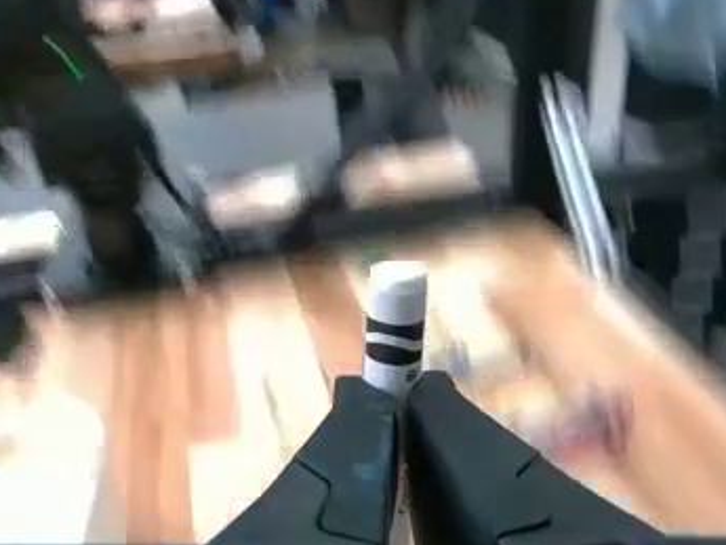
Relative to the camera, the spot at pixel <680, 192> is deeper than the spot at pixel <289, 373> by 188 millimeters.
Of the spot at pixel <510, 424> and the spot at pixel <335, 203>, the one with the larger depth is the spot at pixel <335, 203>.
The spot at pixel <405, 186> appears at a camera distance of 660 millimeters.
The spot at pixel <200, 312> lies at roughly 525 millimeters from the camera.
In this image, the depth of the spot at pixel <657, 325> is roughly 472 millimeters.
